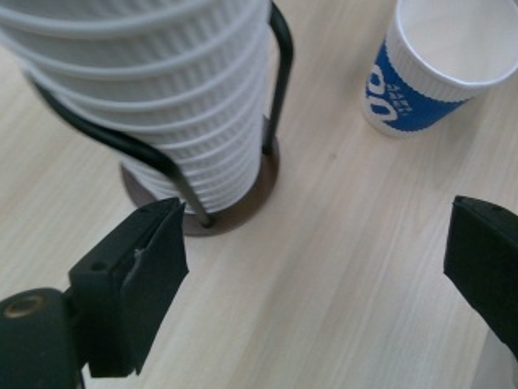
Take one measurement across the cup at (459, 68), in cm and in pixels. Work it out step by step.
Physical span ≈ 8.1 cm
Opposite edges: (373, 68), (517, 68)
Span in the image = 517 - 373 = 144 px
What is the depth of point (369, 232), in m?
0.252
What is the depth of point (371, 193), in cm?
25.9
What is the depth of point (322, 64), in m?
0.284
